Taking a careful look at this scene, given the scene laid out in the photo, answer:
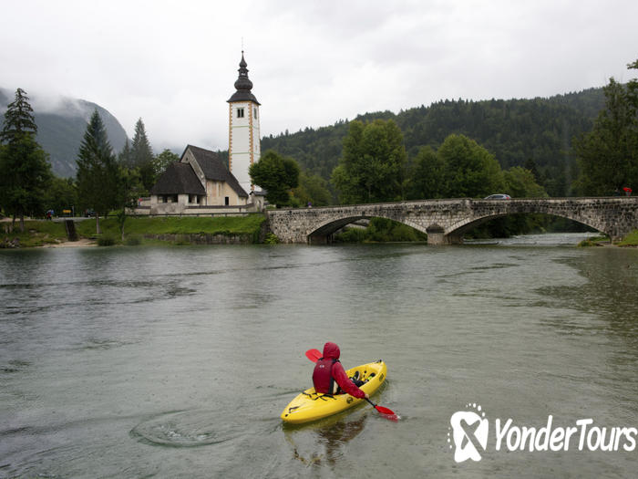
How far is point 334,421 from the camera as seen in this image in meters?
8.43

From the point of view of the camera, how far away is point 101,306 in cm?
1994

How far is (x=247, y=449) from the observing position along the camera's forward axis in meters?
7.44

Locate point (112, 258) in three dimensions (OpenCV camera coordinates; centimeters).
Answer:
(-1676, 155, 4298)

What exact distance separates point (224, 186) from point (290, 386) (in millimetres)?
71393

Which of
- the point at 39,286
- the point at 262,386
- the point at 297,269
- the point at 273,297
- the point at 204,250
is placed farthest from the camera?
the point at 204,250

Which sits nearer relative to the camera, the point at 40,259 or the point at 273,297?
the point at 273,297

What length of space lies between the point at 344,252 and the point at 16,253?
31166 millimetres

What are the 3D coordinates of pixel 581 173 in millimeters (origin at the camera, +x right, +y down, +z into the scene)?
(29802, -7438, 60280)

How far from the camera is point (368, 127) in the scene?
74.1m

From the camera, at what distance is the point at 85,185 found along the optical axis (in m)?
66.3

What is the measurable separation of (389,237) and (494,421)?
60975mm

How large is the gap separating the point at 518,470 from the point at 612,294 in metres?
15.4

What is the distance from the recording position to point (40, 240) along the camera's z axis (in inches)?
2447

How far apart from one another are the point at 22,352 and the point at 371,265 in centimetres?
2382

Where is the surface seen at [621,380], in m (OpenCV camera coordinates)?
(5.58, 2.61, 9.83)

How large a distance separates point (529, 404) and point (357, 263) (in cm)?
2790

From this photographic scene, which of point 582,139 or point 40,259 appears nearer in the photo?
point 40,259

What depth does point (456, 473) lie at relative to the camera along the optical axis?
6661 mm

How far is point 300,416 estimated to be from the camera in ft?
26.6

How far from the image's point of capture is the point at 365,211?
59871mm

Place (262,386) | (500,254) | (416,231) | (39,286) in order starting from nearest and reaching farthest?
(262,386) → (39,286) → (500,254) → (416,231)

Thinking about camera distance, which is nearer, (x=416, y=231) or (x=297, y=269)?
(x=297, y=269)
